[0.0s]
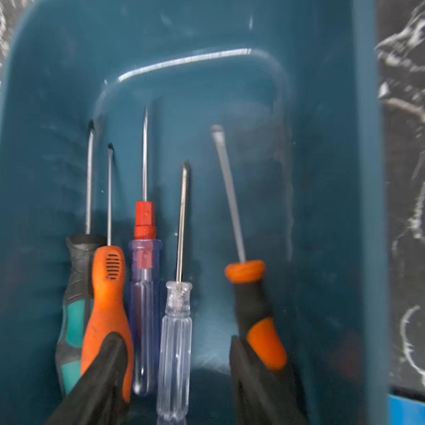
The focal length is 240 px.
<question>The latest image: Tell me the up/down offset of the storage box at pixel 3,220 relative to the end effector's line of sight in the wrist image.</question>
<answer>up by 2.9 cm</answer>
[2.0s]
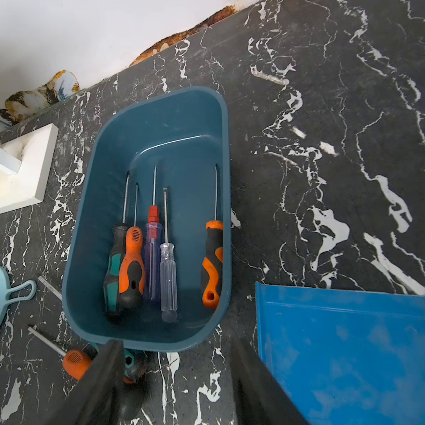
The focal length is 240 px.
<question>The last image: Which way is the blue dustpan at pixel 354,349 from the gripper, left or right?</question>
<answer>right</answer>
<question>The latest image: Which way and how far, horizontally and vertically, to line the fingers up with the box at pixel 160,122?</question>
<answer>left by 2.5 cm; up by 5.1 cm</answer>
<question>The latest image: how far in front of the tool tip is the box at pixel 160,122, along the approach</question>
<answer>26.5 cm</answer>
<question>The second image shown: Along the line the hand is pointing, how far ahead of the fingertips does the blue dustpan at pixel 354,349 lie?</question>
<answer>5.8 cm</answer>
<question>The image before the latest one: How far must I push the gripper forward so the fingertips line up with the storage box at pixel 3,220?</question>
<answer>4.9 cm</answer>
